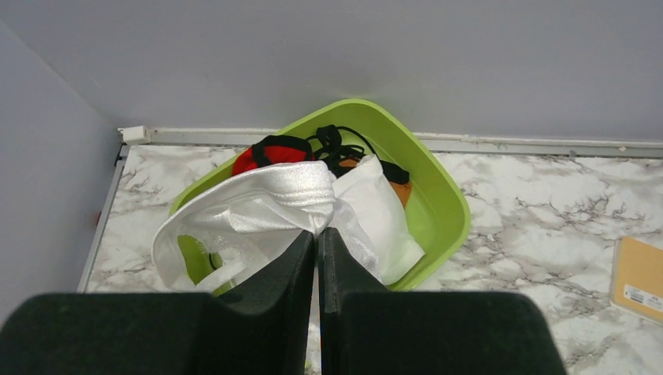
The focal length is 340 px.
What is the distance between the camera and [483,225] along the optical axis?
52.0 cm

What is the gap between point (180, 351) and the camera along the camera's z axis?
0.03 m

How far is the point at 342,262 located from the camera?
0.326 ft

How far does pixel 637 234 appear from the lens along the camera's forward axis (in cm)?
51.3

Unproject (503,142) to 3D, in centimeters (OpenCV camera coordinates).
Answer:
(29.1, -8.5, 58.2)

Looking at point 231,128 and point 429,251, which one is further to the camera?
point 231,128

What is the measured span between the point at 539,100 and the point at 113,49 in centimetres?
60.3

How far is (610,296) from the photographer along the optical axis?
47.6cm

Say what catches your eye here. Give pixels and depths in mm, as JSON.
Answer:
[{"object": "white bra", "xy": [258, 207], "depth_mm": 160}, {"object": "tray", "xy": [446, 195], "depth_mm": 473}]

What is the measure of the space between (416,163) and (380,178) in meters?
0.07

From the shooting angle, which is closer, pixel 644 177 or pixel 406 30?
pixel 406 30

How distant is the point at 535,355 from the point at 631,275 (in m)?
0.62

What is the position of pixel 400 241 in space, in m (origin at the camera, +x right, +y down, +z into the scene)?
(0.090, 0.067, 0.464)

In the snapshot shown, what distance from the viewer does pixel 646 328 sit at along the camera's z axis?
460mm

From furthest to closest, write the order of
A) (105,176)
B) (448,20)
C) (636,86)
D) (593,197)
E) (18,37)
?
(105,176) → (593,197) → (636,86) → (18,37) → (448,20)

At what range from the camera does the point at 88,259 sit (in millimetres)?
510

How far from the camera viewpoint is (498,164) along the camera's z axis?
563mm

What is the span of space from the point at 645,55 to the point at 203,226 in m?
0.55
